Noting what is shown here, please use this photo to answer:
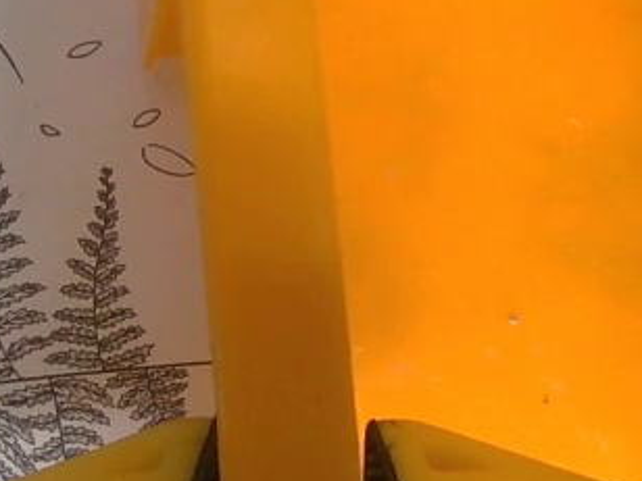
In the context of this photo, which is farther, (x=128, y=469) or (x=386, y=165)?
(x=386, y=165)

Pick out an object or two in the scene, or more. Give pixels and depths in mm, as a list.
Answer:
- orange bin (526, 180): 148 mm

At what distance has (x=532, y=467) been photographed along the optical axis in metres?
0.08

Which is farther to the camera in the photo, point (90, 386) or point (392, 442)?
point (90, 386)

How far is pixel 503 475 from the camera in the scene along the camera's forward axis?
78mm

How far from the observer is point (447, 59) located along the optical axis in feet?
0.47

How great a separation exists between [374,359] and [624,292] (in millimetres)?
49

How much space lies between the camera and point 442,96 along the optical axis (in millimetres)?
144

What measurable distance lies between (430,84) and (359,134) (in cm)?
1.6

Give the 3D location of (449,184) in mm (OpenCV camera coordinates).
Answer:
(23, -10, 145)

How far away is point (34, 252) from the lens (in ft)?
0.43

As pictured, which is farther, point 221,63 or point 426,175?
point 426,175

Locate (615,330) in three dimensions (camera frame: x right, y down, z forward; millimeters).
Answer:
(54, 16, 153)

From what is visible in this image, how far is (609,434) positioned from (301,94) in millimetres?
113

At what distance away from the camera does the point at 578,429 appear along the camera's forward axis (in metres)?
0.15

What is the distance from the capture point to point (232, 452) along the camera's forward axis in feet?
0.21

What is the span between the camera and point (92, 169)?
133 mm

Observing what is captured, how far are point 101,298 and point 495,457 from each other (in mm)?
74
